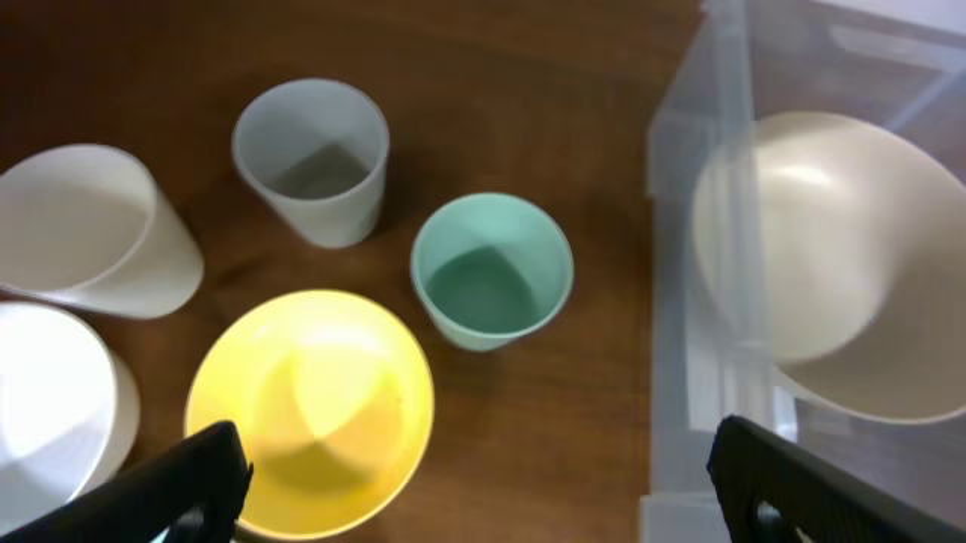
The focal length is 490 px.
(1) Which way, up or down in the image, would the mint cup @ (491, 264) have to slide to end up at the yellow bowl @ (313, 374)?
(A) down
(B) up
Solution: A
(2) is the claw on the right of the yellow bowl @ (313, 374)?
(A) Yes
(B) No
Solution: A
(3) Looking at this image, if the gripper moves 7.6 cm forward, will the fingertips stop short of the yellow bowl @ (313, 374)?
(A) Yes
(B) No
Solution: A
